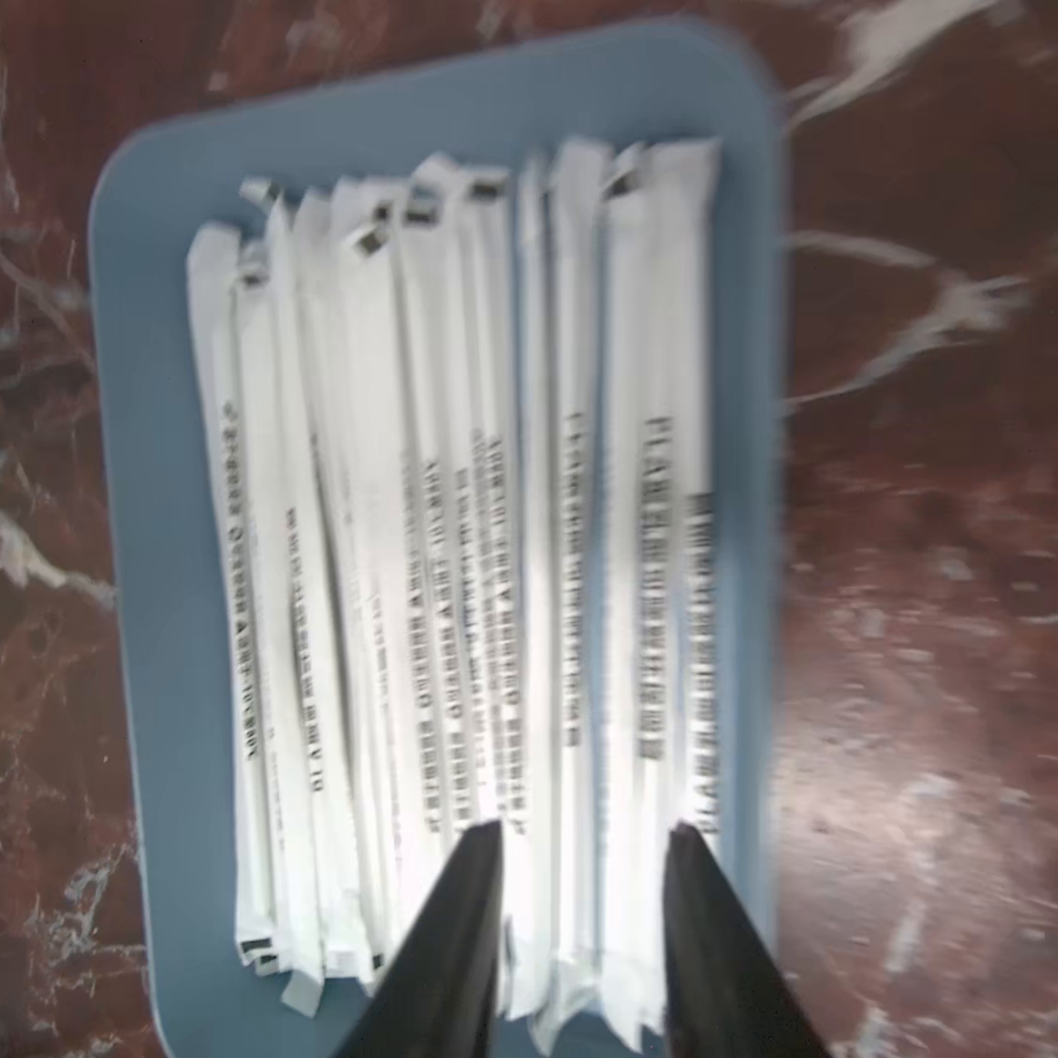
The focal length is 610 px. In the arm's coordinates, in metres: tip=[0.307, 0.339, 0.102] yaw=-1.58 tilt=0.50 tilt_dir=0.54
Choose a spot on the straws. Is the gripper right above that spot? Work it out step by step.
Straws: at (455, 534)
Spot straight below the gripper: (665, 679)
Error right in the picture ≈ -0.065 m
Error up in the picture ≈ 0.038 m
Picture right, in the arm's axes = (cos(yaw), sin(yaw)) = (cos(-1.58), sin(-1.58)) = (-0.009, -1.000)
Picture up, in the arm's axes = (-sin(yaw), cos(yaw)) = (1.000, -0.009)
Move = error right · picture right + error up · picture up = -0.065 · (-0.009, -1.000) + 0.038 · (1.000, -0.009) = (0.039, 0.065) m
Target = tip + move = (0.307, 0.339) + (0.039, 0.065) = (0.346, 0.404) m
Length of the move = √(0.039² + 0.065²) = 0.076 m
Lined up (within 0.02 m)? 0.076 ≥ 0.02, so no
